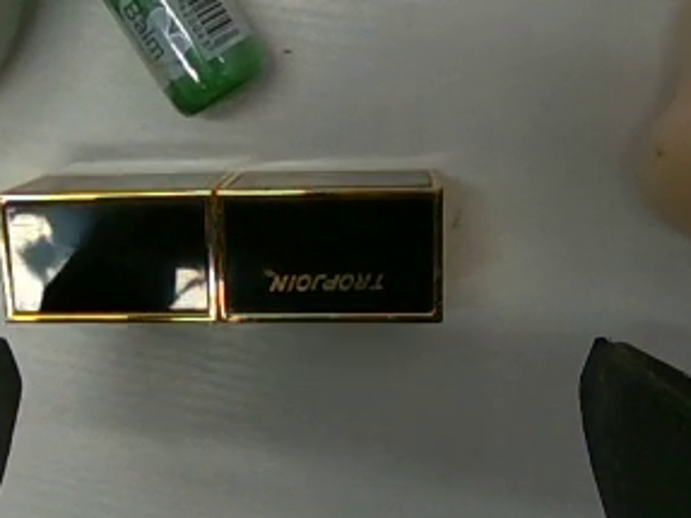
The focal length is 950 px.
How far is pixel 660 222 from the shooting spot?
0.171 meters

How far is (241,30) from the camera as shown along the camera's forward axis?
0.156m

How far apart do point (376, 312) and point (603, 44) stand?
0.061 meters

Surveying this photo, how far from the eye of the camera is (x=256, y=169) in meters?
0.172

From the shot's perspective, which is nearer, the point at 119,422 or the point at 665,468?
the point at 665,468

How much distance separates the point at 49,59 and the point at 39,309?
0.046m

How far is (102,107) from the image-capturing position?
170 mm

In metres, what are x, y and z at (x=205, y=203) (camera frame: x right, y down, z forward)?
(-0.023, -0.009, 0.152)

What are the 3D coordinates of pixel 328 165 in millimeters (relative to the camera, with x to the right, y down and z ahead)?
(-3, -17, 171)

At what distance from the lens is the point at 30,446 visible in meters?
0.186

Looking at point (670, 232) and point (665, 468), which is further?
point (670, 232)

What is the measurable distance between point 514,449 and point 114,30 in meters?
0.107

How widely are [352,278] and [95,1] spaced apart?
0.069 m

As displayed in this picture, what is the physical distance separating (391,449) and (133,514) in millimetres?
53

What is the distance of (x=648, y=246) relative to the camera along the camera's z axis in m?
0.172

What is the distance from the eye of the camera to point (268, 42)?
0.547 ft

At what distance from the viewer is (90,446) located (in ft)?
0.608

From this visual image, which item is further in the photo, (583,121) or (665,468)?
(583,121)

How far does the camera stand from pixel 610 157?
0.169 m

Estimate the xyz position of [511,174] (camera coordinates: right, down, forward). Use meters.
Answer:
(0.029, -0.015, 0.170)
